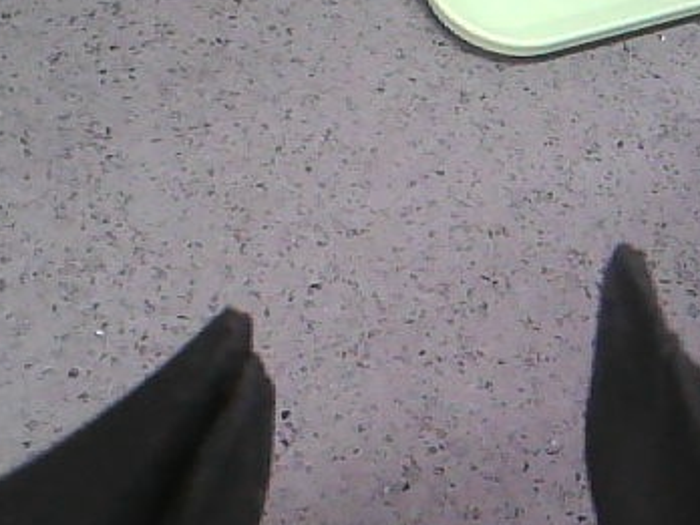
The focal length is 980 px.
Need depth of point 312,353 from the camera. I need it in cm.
30.5 cm.
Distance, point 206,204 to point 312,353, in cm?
6.2 cm.
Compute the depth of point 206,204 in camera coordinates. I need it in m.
0.326 m.
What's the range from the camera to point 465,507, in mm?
287 mm.
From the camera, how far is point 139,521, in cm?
8.3 cm.
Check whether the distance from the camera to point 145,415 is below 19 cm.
Yes.
